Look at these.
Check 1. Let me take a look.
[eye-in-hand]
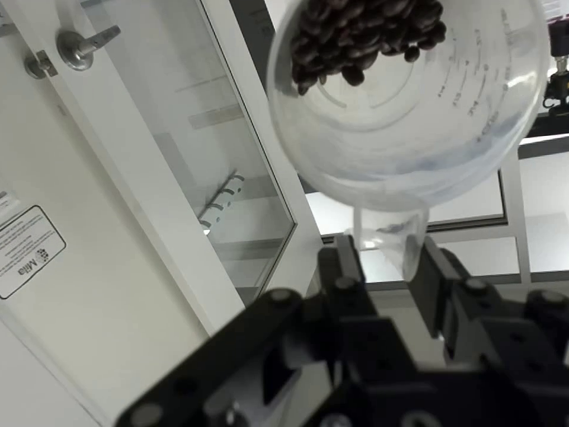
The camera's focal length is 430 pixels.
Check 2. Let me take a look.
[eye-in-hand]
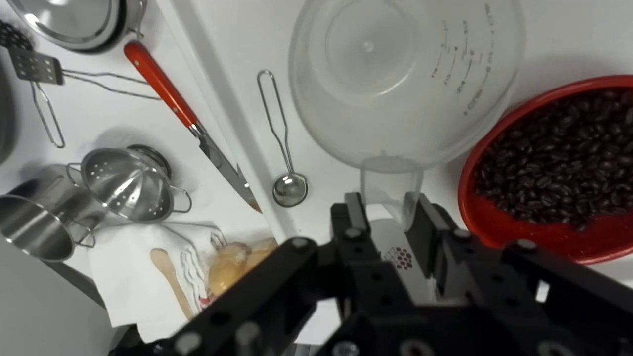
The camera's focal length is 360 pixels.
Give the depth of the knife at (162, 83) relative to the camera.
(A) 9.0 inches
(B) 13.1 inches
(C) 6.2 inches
(B)
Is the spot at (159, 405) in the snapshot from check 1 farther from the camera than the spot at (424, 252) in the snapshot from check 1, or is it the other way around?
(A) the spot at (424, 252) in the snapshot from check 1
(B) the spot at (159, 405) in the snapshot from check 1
(A)
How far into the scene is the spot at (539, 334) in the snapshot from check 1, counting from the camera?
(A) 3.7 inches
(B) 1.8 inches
(A)
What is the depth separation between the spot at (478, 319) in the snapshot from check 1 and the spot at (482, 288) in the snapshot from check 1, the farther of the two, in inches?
0.9 inches
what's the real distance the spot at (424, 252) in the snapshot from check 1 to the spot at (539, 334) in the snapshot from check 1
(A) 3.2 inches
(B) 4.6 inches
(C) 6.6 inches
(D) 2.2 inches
(D)
